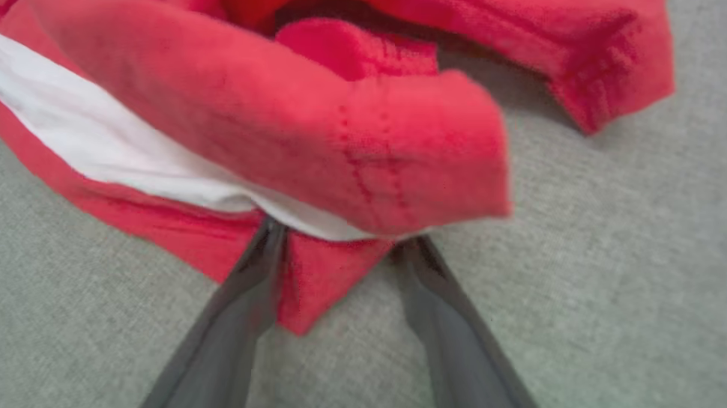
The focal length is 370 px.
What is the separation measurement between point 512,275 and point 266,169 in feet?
0.208

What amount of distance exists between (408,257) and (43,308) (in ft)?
0.338

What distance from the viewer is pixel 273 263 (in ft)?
0.280

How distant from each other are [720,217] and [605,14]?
0.058m

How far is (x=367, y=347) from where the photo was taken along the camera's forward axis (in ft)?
0.275

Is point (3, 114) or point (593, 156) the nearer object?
point (593, 156)

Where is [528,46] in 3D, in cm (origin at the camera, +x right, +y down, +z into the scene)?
(4.4, -4.2, 9.9)

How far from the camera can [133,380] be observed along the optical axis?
0.085 metres

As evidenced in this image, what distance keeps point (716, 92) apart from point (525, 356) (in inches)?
4.12

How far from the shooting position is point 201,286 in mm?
97

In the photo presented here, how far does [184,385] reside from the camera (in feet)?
0.193

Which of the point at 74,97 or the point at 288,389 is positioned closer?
the point at 288,389

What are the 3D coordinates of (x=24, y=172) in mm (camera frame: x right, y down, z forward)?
(-124, -12, 124)

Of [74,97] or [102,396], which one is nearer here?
[102,396]

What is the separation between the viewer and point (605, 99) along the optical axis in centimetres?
9.8

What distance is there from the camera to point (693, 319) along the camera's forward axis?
0.080 meters

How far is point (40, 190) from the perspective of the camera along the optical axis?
0.392ft

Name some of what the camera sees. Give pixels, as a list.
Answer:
- garment (287, 110)
